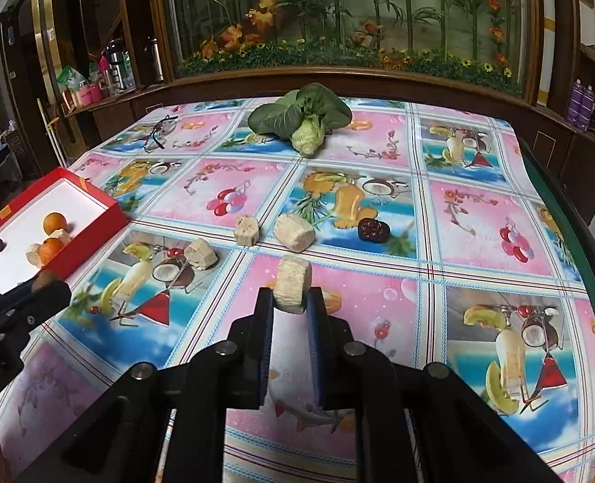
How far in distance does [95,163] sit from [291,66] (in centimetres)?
95.1

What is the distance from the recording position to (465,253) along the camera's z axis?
0.637 ft

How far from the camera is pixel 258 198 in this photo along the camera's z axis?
262mm

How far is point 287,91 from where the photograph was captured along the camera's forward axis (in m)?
1.061

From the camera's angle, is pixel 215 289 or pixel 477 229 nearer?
pixel 215 289

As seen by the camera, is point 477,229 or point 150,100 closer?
point 477,229

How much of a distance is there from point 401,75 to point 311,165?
2.911 ft

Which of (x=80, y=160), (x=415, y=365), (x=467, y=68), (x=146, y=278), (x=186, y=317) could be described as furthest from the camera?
(x=467, y=68)

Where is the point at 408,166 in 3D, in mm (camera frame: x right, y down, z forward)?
(132, -87, 298)

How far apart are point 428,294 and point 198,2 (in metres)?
1.497

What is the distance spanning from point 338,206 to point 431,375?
0.650 ft

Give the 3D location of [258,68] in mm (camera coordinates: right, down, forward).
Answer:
(-167, -760, 1027)

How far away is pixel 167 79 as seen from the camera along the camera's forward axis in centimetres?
114.7

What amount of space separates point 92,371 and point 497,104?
1324 millimetres

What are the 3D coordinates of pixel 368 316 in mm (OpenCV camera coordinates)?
(45, 47, 164)

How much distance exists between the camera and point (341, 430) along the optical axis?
0.377 ft

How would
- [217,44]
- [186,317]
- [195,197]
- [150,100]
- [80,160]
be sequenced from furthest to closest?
1. [150,100]
2. [217,44]
3. [80,160]
4. [195,197]
5. [186,317]

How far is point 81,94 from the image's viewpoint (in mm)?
1172

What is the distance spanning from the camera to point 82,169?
36.3 centimetres

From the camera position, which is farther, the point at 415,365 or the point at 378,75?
the point at 378,75

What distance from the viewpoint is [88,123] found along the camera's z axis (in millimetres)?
1458

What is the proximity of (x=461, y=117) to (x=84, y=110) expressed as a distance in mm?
1903

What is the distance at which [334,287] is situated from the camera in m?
0.182
